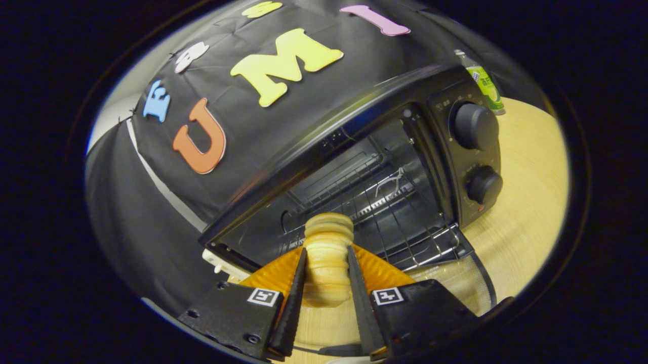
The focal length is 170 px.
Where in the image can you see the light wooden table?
[526,191]

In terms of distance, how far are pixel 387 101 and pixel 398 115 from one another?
10 millimetres

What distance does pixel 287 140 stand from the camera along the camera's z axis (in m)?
0.471

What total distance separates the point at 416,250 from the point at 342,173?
0.233m

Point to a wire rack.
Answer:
(384, 202)

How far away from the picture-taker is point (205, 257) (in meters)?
0.221

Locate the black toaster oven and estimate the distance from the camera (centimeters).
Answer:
(354, 167), 33.0 centimeters

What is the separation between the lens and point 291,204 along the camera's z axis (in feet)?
1.089

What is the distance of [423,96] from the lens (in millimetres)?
63

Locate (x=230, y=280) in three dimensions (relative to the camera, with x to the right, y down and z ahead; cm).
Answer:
(-31.6, 34.4, 38.8)

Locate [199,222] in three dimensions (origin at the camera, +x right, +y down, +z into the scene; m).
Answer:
(-0.667, 0.199, 0.653)

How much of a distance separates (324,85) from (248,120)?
272mm

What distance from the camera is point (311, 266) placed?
11.2 centimetres

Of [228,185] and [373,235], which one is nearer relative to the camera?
[373,235]

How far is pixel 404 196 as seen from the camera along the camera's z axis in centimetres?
21.9

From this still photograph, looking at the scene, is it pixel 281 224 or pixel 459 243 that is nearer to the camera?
pixel 459 243

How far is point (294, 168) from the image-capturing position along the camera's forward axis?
92mm

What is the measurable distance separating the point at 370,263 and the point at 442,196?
0.287 feet

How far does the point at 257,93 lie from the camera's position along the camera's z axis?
425mm

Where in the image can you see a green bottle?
[486, 84]

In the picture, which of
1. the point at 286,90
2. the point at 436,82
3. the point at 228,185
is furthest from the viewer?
the point at 228,185
